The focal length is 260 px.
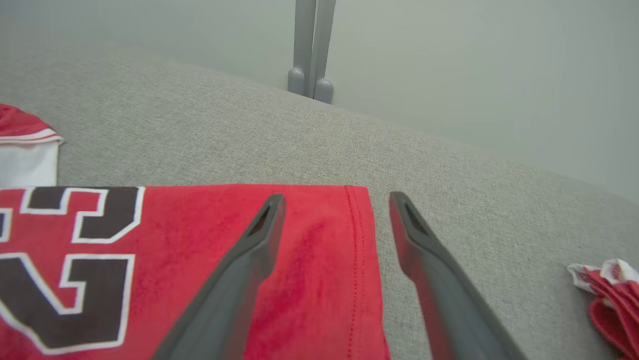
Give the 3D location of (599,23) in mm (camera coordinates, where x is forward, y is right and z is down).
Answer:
(374, 437, -244)

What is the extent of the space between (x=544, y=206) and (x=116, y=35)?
92.6cm

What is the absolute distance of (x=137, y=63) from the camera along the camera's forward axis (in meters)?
0.29

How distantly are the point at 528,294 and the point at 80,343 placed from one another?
0.26 meters

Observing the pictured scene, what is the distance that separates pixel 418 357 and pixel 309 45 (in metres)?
0.56

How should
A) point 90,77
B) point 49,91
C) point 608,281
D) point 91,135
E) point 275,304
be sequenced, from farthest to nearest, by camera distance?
point 90,77, point 49,91, point 91,135, point 608,281, point 275,304

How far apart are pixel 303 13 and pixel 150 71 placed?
33.8cm

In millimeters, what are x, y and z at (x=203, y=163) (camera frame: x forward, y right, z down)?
(203, -89, -12)

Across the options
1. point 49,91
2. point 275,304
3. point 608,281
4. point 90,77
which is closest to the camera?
point 275,304

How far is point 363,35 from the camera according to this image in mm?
494

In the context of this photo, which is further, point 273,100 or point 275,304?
point 273,100

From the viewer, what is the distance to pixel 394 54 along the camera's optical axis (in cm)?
50.3

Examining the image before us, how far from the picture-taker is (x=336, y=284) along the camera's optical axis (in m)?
0.14

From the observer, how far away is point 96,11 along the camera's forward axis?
627 millimetres

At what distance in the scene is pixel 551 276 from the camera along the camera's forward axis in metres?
0.19

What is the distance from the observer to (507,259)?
189 millimetres

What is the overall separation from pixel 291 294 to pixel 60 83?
29.9cm

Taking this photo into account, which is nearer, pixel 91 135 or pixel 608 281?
pixel 608 281

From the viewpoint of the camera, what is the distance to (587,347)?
154 mm

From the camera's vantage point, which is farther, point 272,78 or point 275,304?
point 272,78

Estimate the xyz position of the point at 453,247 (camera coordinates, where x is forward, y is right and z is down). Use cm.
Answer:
(18.8, 9.7, 4.9)

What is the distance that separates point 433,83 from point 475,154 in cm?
29.3

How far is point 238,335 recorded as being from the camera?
65 millimetres
